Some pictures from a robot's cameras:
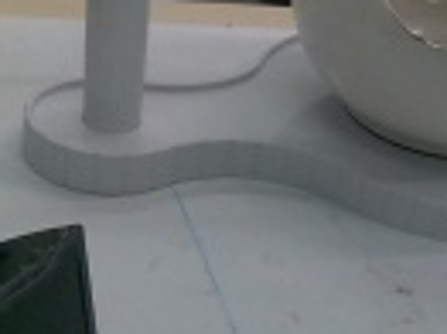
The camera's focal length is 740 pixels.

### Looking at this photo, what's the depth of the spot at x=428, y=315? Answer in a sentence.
From the lens, the spot at x=428, y=315 is about 23.2 cm away.

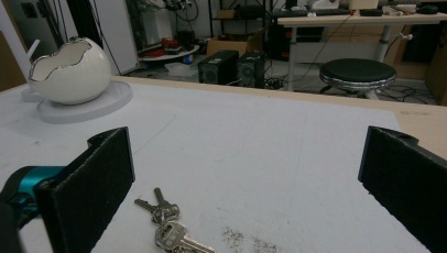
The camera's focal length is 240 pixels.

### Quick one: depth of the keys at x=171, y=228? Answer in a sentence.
The camera depth at the keys at x=171, y=228 is 20.9 cm.

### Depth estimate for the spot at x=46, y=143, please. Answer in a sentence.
From the viewpoint of this photo, the spot at x=46, y=143 is 34.8 cm away.

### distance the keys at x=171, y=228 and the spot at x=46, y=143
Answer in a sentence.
The keys at x=171, y=228 and the spot at x=46, y=143 are 26.5 cm apart.

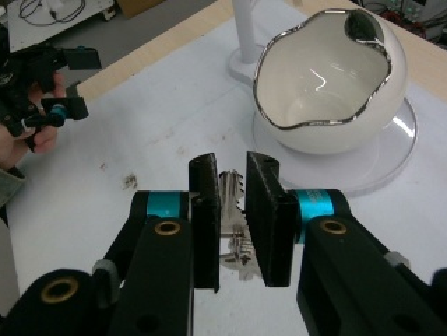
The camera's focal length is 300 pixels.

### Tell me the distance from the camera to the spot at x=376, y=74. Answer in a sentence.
Along the camera's viewing axis, the spot at x=376, y=74 is 27.8 cm out.

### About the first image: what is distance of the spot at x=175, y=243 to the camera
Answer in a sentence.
Seen from the camera, the spot at x=175, y=243 lies at a depth of 25.1 cm.

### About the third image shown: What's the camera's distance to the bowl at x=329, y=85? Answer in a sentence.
The distance from the camera to the bowl at x=329, y=85 is 34.7 cm.

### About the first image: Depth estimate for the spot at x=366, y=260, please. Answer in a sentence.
The depth of the spot at x=366, y=260 is 25.4 cm.

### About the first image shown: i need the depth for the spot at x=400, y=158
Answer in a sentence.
The distance between the camera and the spot at x=400, y=158 comes out to 29.1 cm.

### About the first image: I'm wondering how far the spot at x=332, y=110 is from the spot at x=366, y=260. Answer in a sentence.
The direct distance between the spot at x=366, y=260 and the spot at x=332, y=110 works out to 8.5 cm.

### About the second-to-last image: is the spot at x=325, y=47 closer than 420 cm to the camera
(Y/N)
Y

